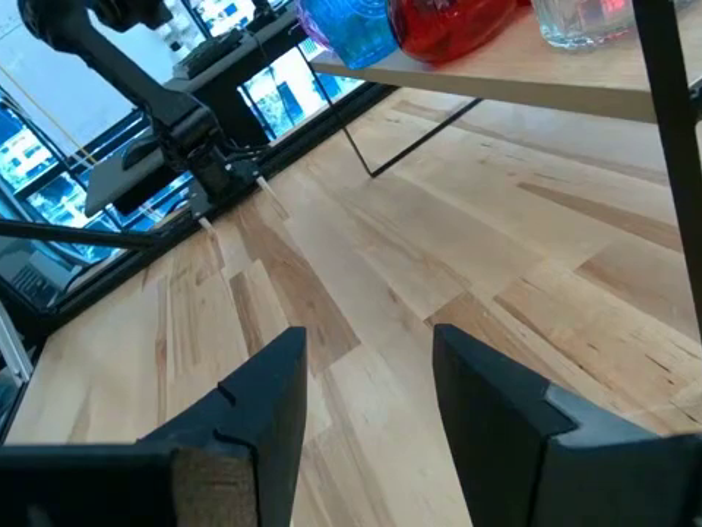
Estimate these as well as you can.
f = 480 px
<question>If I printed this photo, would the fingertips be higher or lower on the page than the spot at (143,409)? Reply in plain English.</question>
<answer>In the photo, the fingertips appear higher than the spot at (143,409).</answer>
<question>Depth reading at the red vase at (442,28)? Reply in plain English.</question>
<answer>Maybe 9.4 inches.</answer>
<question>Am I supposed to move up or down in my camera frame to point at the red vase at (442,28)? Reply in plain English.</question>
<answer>It has to go up to point at the red vase at (442,28).</answer>
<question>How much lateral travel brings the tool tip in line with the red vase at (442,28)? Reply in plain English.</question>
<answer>Probably 1.8 inches right.</answer>
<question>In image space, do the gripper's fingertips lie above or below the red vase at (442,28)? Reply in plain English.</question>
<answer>In the photo, the gripper's fingertips are below the red vase at (442,28).</answer>
